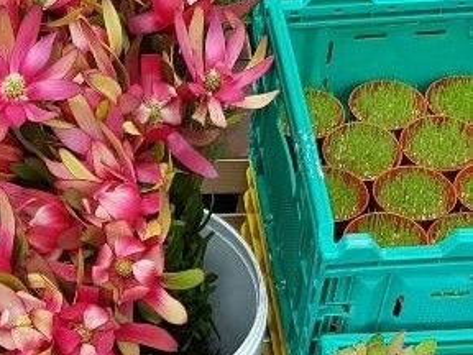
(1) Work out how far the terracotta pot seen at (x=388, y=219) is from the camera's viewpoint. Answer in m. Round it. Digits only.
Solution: 2.0
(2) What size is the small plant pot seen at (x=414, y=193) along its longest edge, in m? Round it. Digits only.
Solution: 0.1
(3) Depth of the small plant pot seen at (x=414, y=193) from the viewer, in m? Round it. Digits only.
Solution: 2.1
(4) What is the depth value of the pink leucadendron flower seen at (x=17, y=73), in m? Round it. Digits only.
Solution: 1.6
